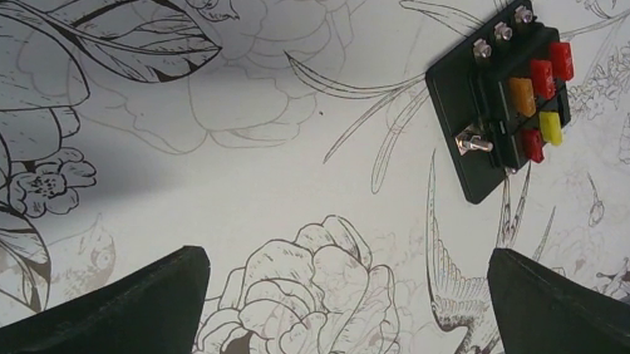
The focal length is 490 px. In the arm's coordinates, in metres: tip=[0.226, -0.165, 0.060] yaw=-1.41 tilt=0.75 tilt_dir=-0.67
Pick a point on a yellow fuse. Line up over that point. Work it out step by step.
Yellow fuse: at (549, 119)
Spot straight below the gripper: (251, 196)
Error right in the image ≈ 0.148 m
Error up in the image ≈ 0.015 m
Image right, in the arm's axes = (cos(yaw), sin(yaw)) = (cos(-1.41), sin(-1.41)) = (0.160, -0.987)
Image up, in the arm's axes = (-sin(yaw), cos(yaw)) = (0.987, 0.160)
Move = error right × image right + error up × image up = 0.148 × (0.160, -0.987) + 0.015 × (0.987, 0.160) = (0.038, -0.144) m
Target = tip + move = (0.226, -0.165) + (0.038, -0.144) = (0.264, -0.309) m
Length of the move = √(0.038² + (-0.144)²) = 0.149 m
Lined up already (within 0.02 m)? 0.149 ≥ 0.02, so no
